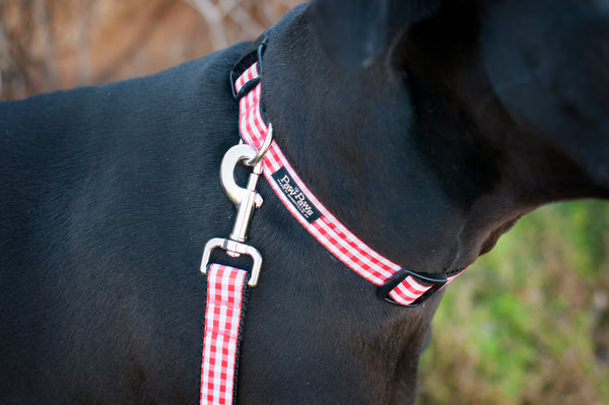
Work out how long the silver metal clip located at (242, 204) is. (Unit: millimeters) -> 91 millimeters
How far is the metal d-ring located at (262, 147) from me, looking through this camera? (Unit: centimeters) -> 51.0 centimeters
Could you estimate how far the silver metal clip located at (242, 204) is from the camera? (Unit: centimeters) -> 50.9 centimeters
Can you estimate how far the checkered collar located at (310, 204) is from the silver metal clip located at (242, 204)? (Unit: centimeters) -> 3.9 centimeters
